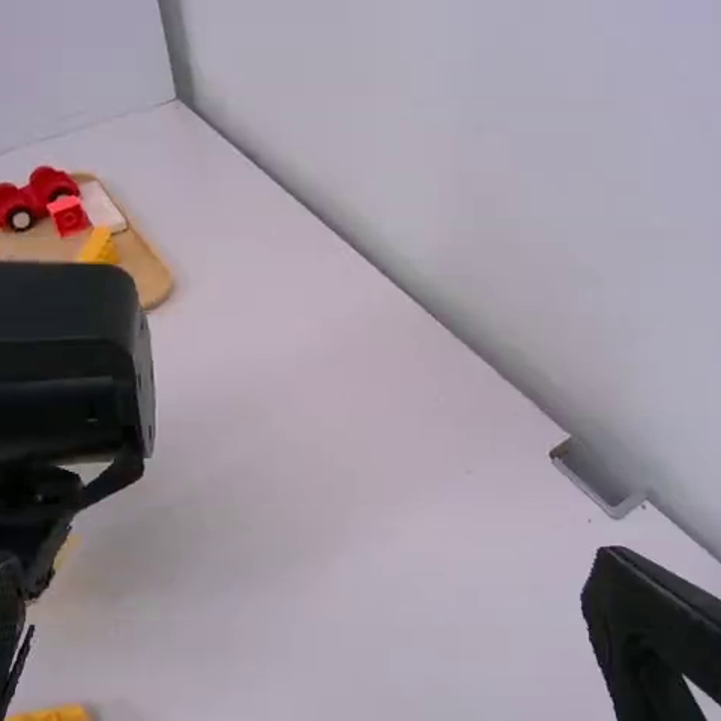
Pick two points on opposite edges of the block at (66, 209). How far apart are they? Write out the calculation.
Physical size ≈ 3.8 cm
Endpoints: (61, 197), (75, 231)
Size in pixels = √((75 - 61)² + (231 - 197)²) = 37 px
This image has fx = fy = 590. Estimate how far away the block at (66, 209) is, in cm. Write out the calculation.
Distance = focal length × physical size / size in pixels = 590 × 3.8 / 37 = 60.6 cm
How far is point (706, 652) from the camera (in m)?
0.067
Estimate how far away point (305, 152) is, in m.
0.663
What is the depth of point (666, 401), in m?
0.393
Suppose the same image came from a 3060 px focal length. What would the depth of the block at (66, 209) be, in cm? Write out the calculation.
Distance = focal length × physical size / size in pixels = 3060 × 3.8 / 37 = 314.3 cm
